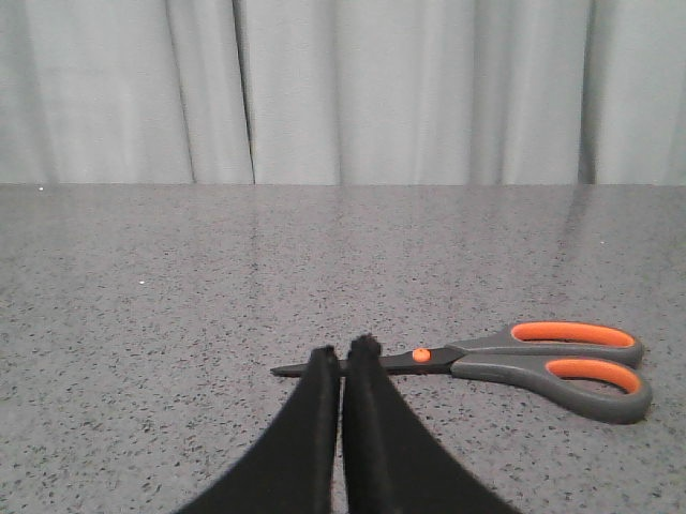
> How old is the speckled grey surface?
Can't tell from the photo
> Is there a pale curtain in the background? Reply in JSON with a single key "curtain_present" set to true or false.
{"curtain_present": true}
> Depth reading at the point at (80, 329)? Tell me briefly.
Roughly 0.328 metres from the viewpoint.
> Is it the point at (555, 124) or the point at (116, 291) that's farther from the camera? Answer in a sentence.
The more distant is the point at (555, 124).
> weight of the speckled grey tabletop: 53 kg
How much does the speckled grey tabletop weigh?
53 kg
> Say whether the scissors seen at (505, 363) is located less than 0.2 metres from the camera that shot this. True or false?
false
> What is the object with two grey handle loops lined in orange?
A pair of scissors
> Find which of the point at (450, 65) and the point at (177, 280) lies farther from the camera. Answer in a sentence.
That's the point at (450, 65).
